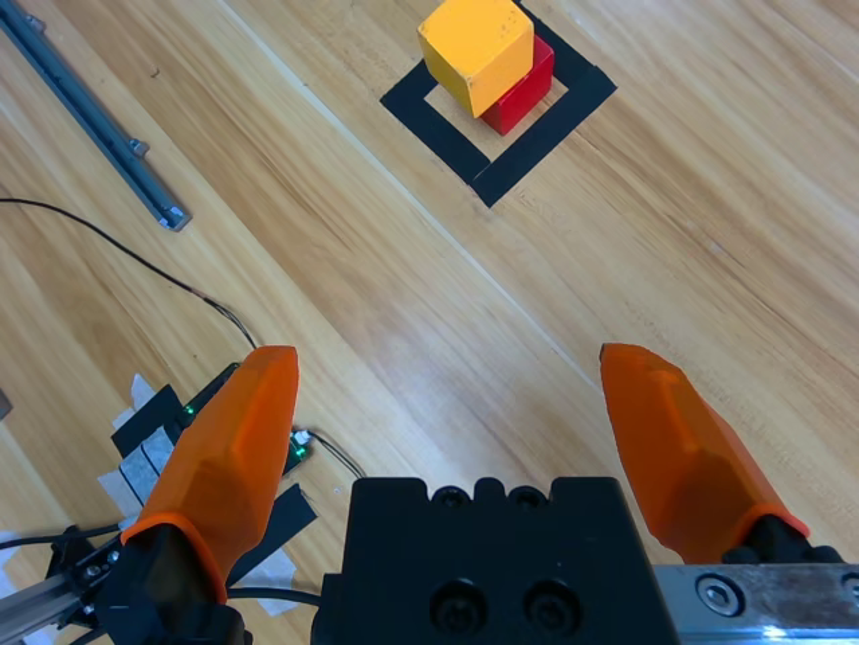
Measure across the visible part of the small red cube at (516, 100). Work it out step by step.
True size ≈ 5.0 cm
Endpoints: (497, 130), (551, 50)
Apparent size = √((551 - 497)² + (130 - 50)²) = 97 px
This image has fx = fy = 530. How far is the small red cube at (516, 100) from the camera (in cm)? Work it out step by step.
Depth = focal length · true size / apparent size = 530 · 5.0 / 97 = 27.3 cm
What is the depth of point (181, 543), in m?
0.086
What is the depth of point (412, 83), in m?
0.331
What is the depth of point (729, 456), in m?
0.098
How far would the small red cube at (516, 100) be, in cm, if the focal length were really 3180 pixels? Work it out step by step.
Depth = focal length · true size / apparent size = 3180 · 5.0 / 97 = 163.9 cm
